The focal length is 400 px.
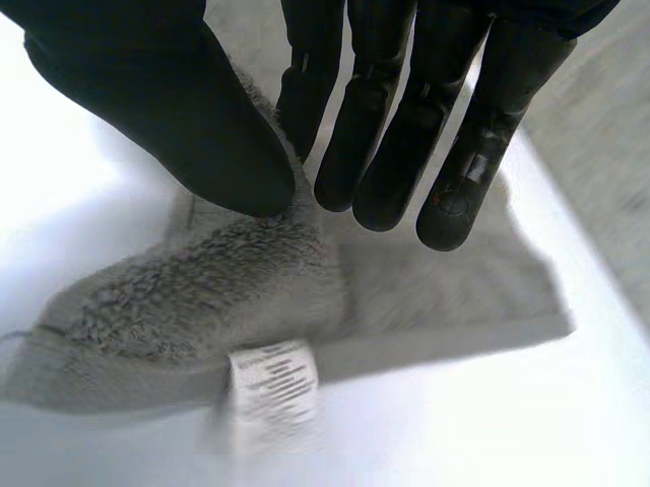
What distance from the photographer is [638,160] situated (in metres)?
0.518

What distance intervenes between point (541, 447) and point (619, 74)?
0.485m

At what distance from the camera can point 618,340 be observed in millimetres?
479

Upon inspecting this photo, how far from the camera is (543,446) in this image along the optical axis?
0.345 metres

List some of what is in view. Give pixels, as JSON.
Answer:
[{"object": "label", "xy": [273, 380]}]

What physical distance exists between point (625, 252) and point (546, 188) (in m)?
0.130

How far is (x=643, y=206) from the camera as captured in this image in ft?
1.699

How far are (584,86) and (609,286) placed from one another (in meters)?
0.279

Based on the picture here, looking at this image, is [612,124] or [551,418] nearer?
[551,418]

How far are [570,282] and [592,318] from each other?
4.8cm

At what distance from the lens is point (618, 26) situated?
523 millimetres

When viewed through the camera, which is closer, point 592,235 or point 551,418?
point 551,418

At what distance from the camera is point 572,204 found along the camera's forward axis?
576mm

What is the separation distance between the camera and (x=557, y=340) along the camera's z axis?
1.348 ft

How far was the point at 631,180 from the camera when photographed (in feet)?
1.721

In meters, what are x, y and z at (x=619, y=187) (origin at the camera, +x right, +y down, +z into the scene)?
(0.402, -0.072, 0.535)

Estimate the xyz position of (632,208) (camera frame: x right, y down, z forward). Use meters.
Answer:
(0.413, -0.042, 0.526)
